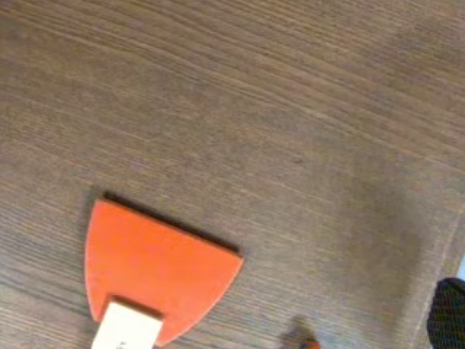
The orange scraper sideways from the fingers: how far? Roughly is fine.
left 3 centimetres
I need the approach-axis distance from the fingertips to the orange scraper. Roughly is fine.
15 centimetres
